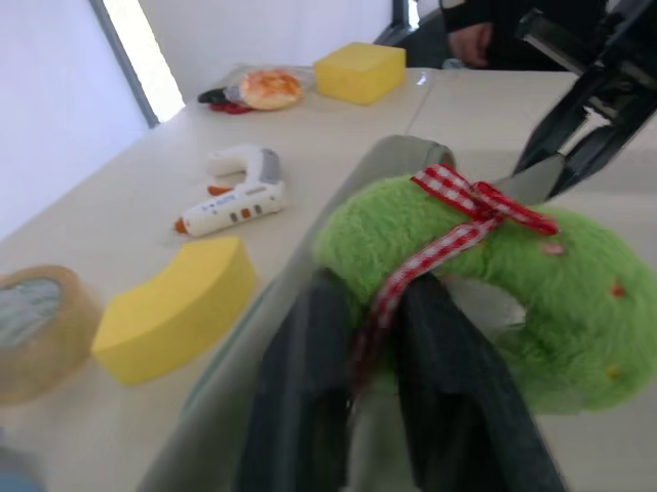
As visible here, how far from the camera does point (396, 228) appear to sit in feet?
0.267

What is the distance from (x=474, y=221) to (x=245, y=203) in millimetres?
335

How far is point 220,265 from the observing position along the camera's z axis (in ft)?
1.010

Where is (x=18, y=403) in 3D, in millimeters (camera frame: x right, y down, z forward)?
(-229, 115, 296)

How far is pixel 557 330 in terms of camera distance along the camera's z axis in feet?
0.265

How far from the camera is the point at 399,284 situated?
77mm

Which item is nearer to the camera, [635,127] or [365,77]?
[635,127]

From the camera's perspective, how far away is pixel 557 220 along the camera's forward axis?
0.083 m

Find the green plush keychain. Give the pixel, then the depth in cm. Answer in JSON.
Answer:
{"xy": [517, 294], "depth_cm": 8.4}

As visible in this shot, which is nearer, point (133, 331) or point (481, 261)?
point (481, 261)

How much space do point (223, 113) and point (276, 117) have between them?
0.310 ft

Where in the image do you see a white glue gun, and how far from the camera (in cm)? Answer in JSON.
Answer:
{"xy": [237, 196], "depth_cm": 40.2}

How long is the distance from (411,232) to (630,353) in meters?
0.047

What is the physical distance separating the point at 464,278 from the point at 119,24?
915mm

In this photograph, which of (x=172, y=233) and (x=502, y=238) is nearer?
(x=502, y=238)

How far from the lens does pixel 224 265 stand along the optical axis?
307mm

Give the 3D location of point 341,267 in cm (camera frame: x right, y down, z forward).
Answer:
(0.2, 0.4, 8.1)

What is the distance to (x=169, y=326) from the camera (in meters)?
0.282

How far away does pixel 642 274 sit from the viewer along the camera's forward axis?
0.078 m

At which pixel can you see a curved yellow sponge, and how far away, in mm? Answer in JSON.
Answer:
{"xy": [176, 308], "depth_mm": 284}
